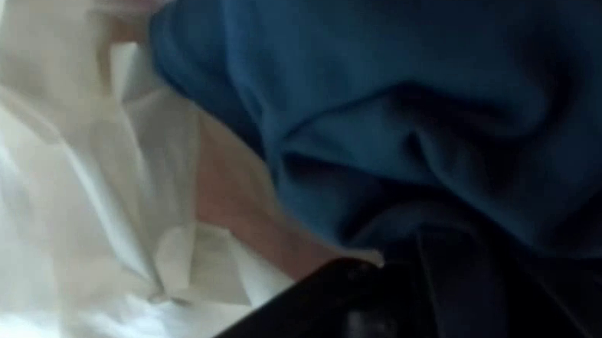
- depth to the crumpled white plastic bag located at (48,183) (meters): 0.159
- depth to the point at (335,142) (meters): 0.117
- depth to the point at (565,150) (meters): 0.102
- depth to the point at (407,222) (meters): 0.114
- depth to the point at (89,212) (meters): 0.159
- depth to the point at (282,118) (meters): 0.123
